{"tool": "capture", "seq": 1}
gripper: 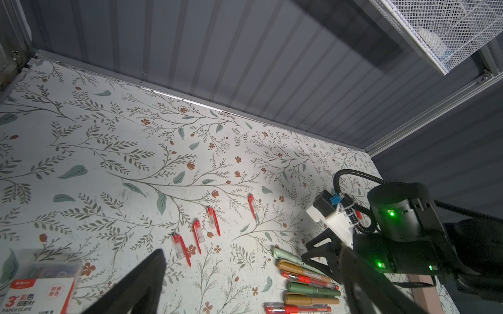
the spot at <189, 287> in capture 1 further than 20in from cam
Nope
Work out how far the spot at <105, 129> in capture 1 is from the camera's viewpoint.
12.5in
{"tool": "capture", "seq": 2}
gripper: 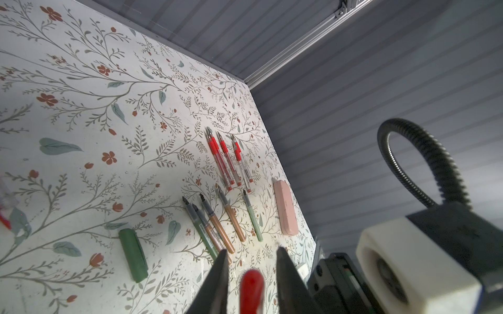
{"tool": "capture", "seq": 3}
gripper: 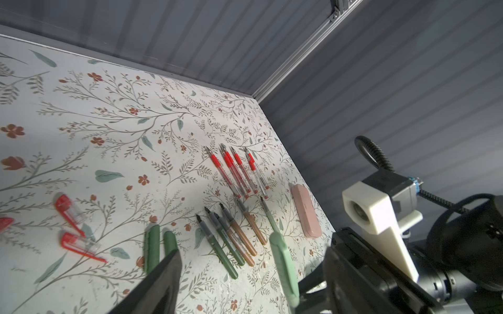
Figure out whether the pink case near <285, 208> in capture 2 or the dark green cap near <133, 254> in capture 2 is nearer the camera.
The dark green cap
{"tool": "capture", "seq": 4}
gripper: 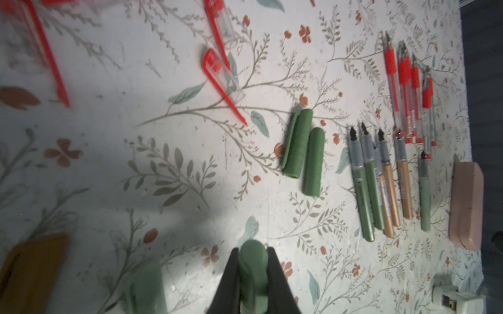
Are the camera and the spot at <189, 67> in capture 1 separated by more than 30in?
Nope
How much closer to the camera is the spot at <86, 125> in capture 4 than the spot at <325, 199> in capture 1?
8.6in
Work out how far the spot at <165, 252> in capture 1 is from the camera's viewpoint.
10.7in
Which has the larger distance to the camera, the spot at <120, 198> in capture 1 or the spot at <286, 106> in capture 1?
The spot at <286, 106> in capture 1
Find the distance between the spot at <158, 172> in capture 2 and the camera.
10.7in
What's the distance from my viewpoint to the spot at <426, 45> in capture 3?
22.1in
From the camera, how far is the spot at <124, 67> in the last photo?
3.7in
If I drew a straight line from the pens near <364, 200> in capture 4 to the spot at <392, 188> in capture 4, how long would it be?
2.5in
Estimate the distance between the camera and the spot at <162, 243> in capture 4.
4.0in
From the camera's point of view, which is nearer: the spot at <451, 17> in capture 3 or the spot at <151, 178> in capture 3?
The spot at <151, 178> in capture 3
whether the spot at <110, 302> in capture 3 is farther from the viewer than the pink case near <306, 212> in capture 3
Nope
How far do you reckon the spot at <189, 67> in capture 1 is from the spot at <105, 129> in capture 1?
9.0in
